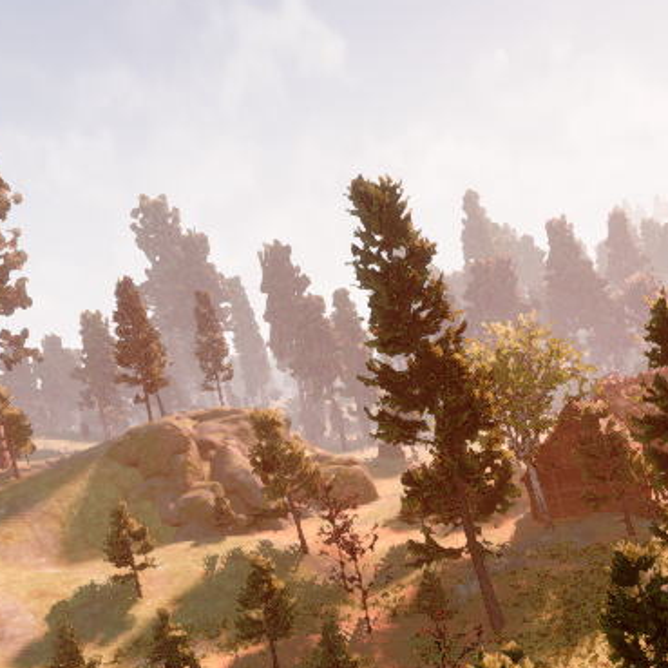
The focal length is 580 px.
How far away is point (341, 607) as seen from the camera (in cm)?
3564

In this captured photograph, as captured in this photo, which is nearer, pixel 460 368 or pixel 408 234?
pixel 460 368

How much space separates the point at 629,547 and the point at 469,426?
37.5ft

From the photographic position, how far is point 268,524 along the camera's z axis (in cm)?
5249

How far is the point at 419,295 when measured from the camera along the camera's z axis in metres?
29.5

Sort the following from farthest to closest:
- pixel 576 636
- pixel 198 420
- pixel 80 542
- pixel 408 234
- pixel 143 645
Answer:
pixel 198 420
pixel 80 542
pixel 143 645
pixel 408 234
pixel 576 636

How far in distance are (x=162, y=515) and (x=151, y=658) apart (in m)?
21.1

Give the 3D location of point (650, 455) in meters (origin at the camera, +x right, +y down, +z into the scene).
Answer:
(13.85, 5.29, 23.25)

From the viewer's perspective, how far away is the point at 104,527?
4966 cm

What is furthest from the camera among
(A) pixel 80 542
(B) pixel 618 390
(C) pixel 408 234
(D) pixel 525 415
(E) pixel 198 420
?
(E) pixel 198 420

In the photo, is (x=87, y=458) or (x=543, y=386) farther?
(x=87, y=458)

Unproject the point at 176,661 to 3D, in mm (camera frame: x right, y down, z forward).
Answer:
(-6846, 14713, 25812)

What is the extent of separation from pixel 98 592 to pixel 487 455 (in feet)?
89.3

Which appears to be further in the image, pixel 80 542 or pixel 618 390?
pixel 618 390

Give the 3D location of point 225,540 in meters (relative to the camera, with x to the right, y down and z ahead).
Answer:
(-8.44, 16.89, 47.14)

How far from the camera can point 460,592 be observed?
110ft

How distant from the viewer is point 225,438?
65.0 m

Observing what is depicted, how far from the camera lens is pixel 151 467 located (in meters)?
53.4

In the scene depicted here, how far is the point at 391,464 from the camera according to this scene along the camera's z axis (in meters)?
75.5

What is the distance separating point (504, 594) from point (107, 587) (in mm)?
26245

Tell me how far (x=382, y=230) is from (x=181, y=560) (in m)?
29.0

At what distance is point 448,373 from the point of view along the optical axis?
2838 centimetres

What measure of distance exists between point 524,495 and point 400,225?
32.4 metres
